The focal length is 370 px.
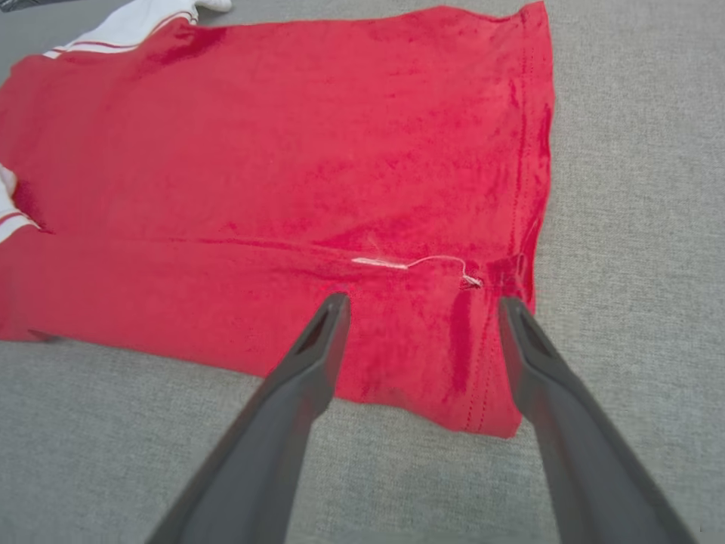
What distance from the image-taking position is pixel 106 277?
8.53 inches

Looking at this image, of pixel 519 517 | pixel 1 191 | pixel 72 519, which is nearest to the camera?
pixel 519 517

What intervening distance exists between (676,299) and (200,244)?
238 millimetres

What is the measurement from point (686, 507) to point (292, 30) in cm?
36.1

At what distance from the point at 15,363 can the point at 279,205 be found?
0.179 metres

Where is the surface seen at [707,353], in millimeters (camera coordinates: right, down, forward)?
(149, 36, 141)

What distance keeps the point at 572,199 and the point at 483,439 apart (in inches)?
4.98

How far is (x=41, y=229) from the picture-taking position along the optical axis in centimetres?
24.5

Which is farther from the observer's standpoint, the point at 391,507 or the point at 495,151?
the point at 495,151

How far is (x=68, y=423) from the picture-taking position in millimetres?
209

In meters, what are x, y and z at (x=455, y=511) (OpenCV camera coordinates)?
(0.038, 0.099, 0.148)

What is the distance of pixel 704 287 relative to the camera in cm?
15.0

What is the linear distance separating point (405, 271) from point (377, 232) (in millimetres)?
29

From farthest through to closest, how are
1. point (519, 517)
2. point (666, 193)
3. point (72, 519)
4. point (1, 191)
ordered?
point (1, 191) → point (72, 519) → point (666, 193) → point (519, 517)

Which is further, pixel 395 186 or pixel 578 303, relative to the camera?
pixel 395 186

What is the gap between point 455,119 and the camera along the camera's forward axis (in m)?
0.214

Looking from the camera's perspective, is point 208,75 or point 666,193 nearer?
point 666,193

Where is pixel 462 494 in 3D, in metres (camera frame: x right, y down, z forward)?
(0.041, 0.093, 0.150)

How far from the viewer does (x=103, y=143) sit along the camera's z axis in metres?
0.274

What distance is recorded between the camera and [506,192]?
0.612 ft

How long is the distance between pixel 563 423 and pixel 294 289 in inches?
5.72

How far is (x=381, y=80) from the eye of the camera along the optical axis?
241 millimetres

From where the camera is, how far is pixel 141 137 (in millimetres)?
268
